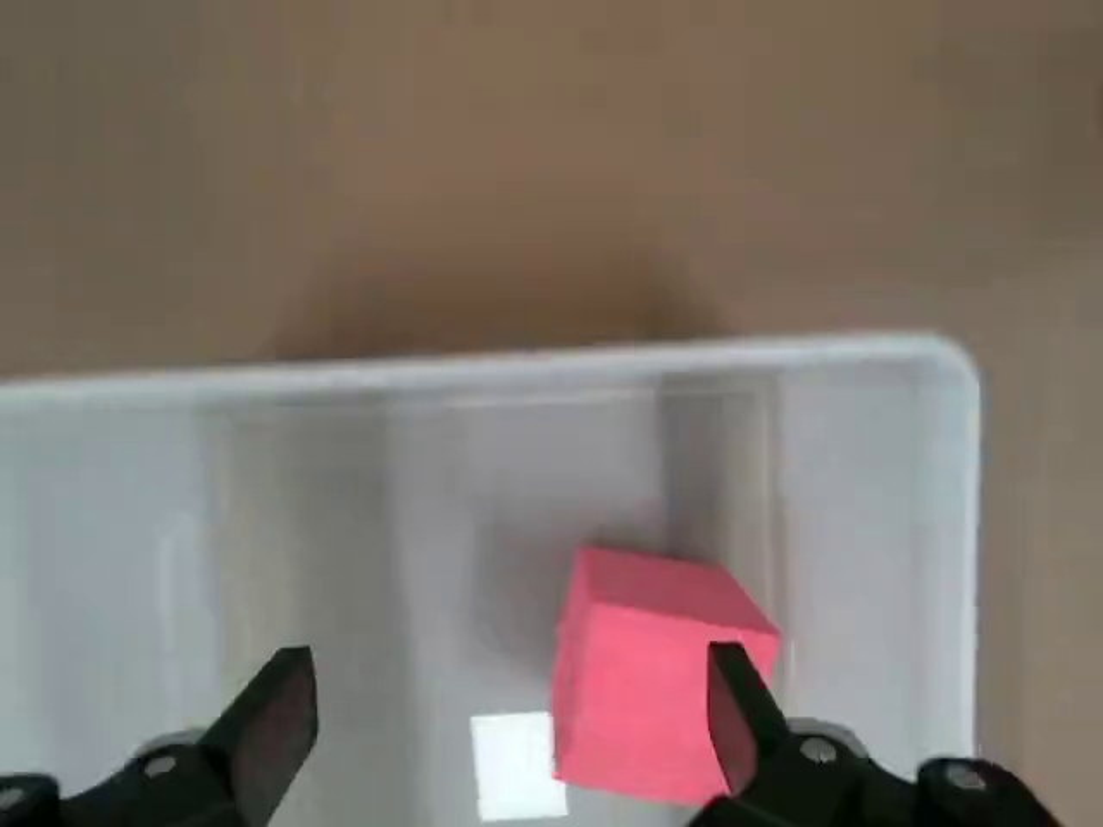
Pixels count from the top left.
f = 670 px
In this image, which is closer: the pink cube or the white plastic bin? The pink cube
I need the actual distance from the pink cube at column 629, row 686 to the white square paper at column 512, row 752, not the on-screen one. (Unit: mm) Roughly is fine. 96 mm
